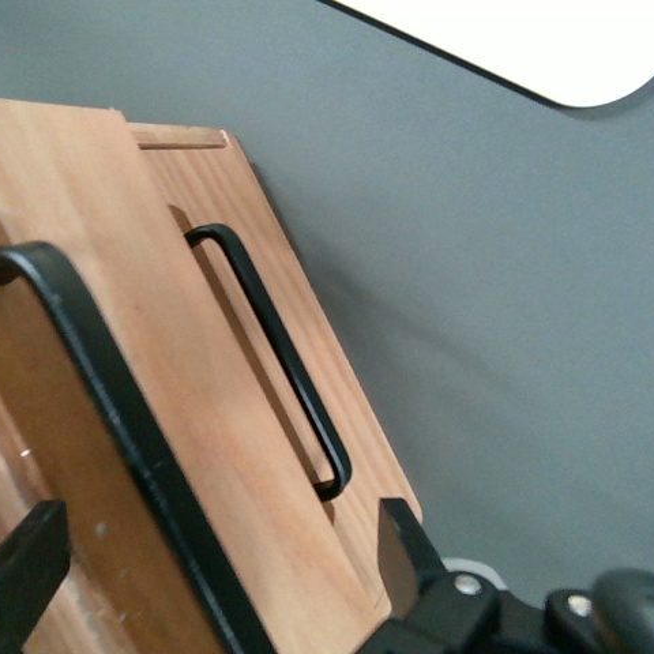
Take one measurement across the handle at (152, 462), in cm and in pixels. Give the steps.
Real size ~ 11.7 cm
Edges: (1, 247), (250, 601)
Size in the image = sqrt((250 - 1)**2 + (601 - 247)**2) = 433 px
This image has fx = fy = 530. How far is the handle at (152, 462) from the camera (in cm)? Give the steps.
Depth = focal length * real size / size in the image = 530 * 11.7 / 433 = 14.3 cm
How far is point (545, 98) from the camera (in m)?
0.298
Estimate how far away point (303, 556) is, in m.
0.218
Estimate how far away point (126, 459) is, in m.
0.133
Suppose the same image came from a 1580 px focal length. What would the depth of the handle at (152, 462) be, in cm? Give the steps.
Depth = focal length * real size / size in the image = 1580 * 11.7 / 433 = 42.7 cm
